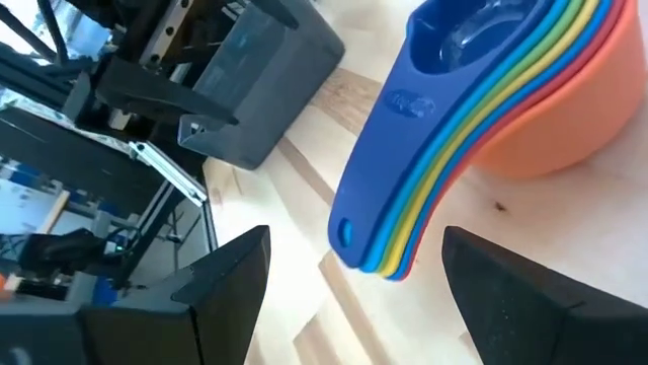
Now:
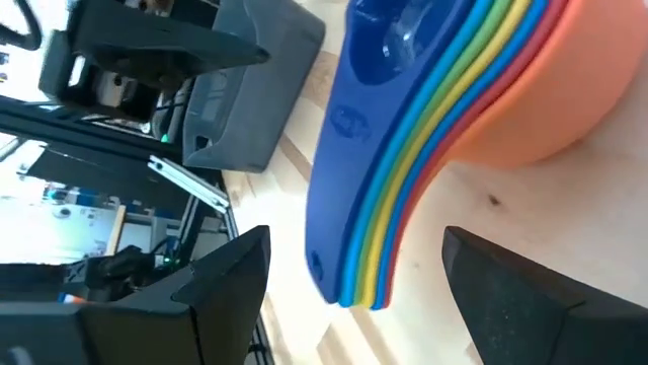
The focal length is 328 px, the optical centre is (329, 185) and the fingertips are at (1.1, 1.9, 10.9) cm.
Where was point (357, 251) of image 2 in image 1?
[393, 223]
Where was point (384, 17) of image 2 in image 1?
[443, 27]
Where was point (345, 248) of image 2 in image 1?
[383, 215]
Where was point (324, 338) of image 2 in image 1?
[305, 329]
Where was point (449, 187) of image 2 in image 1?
[456, 190]
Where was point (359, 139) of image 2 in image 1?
[417, 117]
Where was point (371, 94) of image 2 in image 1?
[432, 81]
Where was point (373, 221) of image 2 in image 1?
[412, 197]
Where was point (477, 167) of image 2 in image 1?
[486, 177]
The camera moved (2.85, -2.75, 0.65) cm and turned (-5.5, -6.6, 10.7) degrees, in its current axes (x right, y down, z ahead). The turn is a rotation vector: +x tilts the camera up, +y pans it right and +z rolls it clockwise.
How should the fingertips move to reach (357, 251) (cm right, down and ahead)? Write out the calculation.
Match in image 1: (393, 223)
Lens distortion: small
Corrected for the turn = (393, 223) rotated by (5.5, 6.6, -10.7) degrees = (436, 176)
Disparity in x = 436 - 357 = 79 px
Pixels from centre = 436 - 329 = 107 px
Depth = (focal length * move right - pixels from centre * move ahead) / disparity = (328 * 2.85 - 107 * 0.65) / 79 = (934.8 - 69.55) / 79 = 865.25 / 79 = 11.0 cm
Right of the camera = (x - centre x) * depth / focal length = (357 - 329) * 11.0 / 328 = 0.9 cm
Down from the camera = (y - centre y) * depth / focal length = (251 - 185) * 11.0 / 328 = 2.2 cm
Offset = (right, down, depth) - fingertips = (0.9, 2.2, 11.0) - (1.1, 1.9, 10.9) = (-0.2, 0.3, 0.1) cm
Between the fingers? yes
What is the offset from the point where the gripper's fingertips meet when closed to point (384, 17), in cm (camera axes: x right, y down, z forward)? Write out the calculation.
Match in image 1: (443, 27)
Lens distortion: small
Corrected for the turn = (443, 27) rotated by (5.5, 6.6, -10.7) degrees = (457, -47)
Disparity in x = 457 - 384 = 73 px
Pixels from centre = 457 - 329 = 128 px
Depth = (focal length * move right - pixels from centre * move ahead) / disparity = (328 * 2.85 - 128 * 0.65) / 73 = (934.8 - 83.2) / 73 = 851.6 / 73 = 11.7 cm
Right of the camera = (x - centre x) * depth / focal length = (384 - 329) * 11.7 / 328 = 2.0 cm
Down from the camera = (y - centre y) * depth / focal length = (17 - 185) * 11.7 / 328 = -6.0 cm
Offset = (right, down, depth) - fingertips = (2.0, -6.0, 11.7) - (1.1, 1.9, 10.9) = (0.9, -7.9, 0.8) cm
Between the fingers? no
